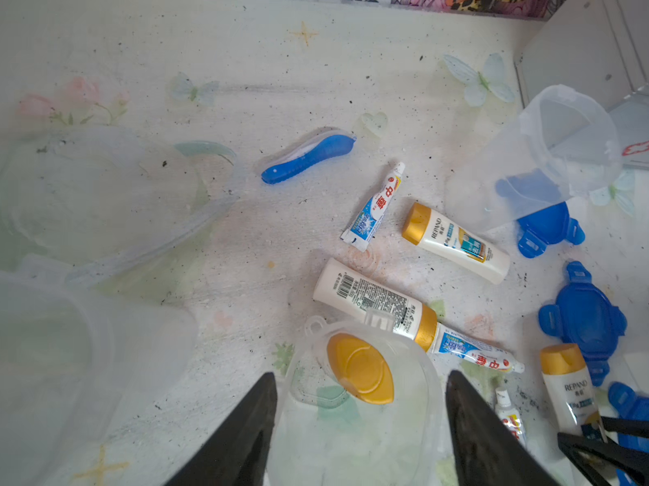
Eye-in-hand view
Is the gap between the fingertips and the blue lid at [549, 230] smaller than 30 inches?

Yes

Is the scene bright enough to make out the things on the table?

Yes, the light is soft and even enough to see the items clearly.

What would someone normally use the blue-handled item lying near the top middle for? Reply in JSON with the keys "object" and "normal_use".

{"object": "folding toothbrush", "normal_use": "brushing teeth"}

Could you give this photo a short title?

Toiletries and containers on a tabletop

